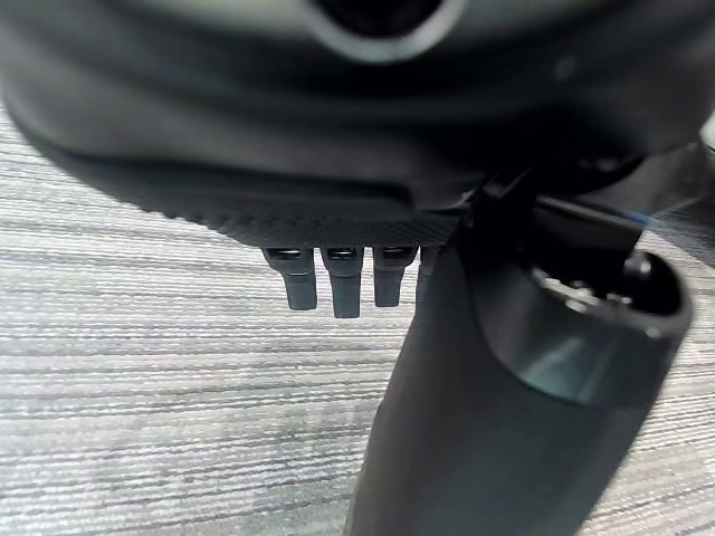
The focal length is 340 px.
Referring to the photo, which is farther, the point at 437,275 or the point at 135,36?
the point at 437,275

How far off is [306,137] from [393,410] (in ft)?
0.201

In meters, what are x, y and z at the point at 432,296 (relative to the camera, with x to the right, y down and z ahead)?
(0.012, 0.003, 0.069)

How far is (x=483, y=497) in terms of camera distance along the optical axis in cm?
6.2

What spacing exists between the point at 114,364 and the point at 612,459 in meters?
0.250

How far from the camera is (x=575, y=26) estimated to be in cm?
4.2

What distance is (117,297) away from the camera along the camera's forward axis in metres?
0.234

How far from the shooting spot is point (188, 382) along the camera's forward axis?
0.213 metres

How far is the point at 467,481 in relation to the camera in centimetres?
6.4

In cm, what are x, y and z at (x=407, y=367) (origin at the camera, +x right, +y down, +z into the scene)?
(0.7, 1.9, 7.5)

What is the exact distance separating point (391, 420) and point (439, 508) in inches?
0.78

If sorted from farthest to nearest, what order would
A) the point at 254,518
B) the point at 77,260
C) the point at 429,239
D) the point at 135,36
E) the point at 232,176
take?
the point at 77,260
the point at 254,518
the point at 429,239
the point at 232,176
the point at 135,36

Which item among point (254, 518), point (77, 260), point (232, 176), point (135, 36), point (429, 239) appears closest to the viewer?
point (135, 36)

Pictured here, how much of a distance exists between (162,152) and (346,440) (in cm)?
20.3

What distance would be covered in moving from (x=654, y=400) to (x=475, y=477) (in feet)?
0.105

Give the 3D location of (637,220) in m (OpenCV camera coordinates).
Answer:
(0.043, -0.010, 0.055)

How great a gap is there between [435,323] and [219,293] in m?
0.230

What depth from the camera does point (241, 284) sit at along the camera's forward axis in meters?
0.267

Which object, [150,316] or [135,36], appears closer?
[135,36]

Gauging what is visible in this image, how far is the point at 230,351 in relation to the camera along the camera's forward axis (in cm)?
23.2

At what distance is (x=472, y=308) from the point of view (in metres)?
0.058

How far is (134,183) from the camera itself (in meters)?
0.060

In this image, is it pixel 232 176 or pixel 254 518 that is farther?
pixel 254 518
